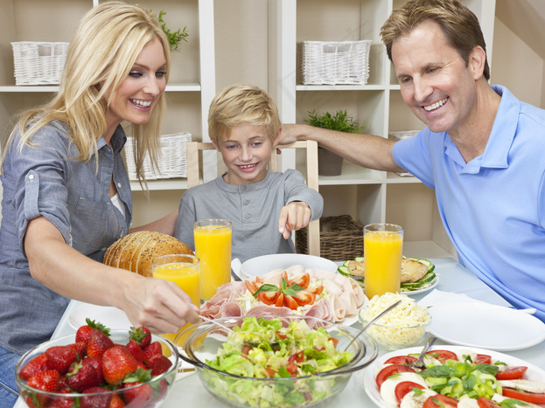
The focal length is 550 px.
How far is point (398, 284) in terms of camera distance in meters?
1.27

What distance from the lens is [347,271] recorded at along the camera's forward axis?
1400 millimetres

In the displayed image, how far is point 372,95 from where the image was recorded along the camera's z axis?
2.87 meters

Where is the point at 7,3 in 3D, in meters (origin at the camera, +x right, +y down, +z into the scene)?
(-1.26, -0.95, 2.64)

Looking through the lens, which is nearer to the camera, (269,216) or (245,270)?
(245,270)

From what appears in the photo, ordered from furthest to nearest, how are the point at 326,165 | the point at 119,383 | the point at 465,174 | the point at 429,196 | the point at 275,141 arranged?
the point at 429,196 → the point at 326,165 → the point at 275,141 → the point at 465,174 → the point at 119,383

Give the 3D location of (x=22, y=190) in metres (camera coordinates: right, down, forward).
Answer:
(-0.56, -0.03, 1.25)

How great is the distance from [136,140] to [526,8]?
201 cm

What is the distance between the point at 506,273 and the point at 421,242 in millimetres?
1921

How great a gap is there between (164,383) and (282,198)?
138cm

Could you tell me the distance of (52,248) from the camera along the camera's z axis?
1.11 metres

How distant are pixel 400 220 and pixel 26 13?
2.34m

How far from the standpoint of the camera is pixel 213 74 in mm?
2529

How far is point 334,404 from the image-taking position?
2.76 feet

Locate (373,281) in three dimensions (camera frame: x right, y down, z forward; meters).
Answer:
(0.24, 0.18, 1.27)

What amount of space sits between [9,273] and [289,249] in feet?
3.22

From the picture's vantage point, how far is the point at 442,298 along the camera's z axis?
1231 mm

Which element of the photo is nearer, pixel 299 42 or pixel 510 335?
pixel 510 335

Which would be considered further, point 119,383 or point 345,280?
point 345,280

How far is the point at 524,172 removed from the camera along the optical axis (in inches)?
54.1

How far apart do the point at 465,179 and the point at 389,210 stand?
181cm

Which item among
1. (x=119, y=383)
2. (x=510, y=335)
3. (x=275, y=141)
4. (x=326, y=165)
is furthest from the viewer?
(x=326, y=165)

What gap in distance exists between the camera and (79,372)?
0.69 meters
